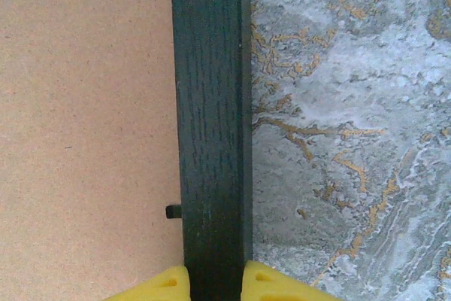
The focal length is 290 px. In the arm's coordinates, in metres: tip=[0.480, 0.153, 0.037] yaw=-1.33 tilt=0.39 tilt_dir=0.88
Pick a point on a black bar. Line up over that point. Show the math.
Black bar: at (211, 17)
Spot straight below the gripper: (214, 280)
Error right in the image ≈ 0.002 m
Error up in the image ≈ 0.078 m
Image right, in the arm's axes = (cos(yaw), sin(yaw)) = (cos(-1.33), sin(-1.33)) = (0.238, -0.971)
Image up, in the arm's axes = (-sin(yaw), cos(yaw)) = (0.971, 0.238)
Move = error right × image right + error up × image up = 0.002 × (0.238, -0.971) + 0.078 × (0.971, 0.238) = (0.076, 0.017) m
New position = tip + move = (0.480, 0.153) + (0.076, 0.017) = (0.556, 0.170) m
Length of the move = √(0.076² + 0.017²) = 0.078 m
Lined up before moving (within 0.02 m)? 0.078 ≥ 0.02, so no
